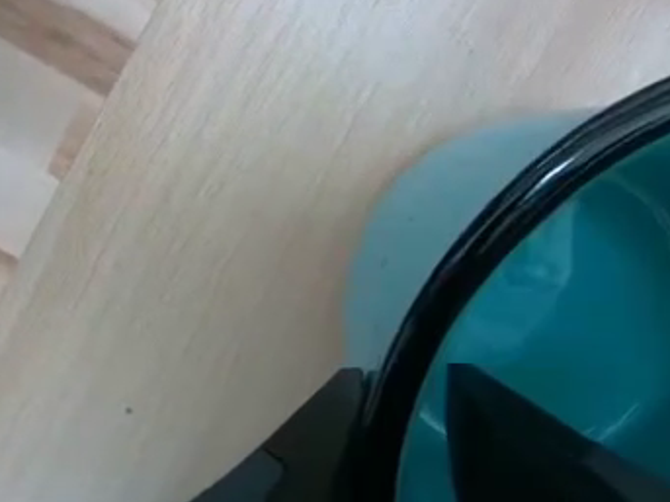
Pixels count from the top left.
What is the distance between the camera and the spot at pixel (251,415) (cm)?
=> 17.5 centimetres.
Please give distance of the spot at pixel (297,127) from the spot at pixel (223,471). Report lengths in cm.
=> 9.8 centimetres.
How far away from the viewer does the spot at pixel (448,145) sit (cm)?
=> 16.6 centimetres.
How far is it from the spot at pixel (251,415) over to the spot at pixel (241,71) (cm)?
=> 9.1 centimetres.
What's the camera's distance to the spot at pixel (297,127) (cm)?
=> 16.1 centimetres.
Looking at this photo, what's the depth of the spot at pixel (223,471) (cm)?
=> 17.8 centimetres.
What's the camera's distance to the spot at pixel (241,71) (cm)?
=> 15.7 centimetres.
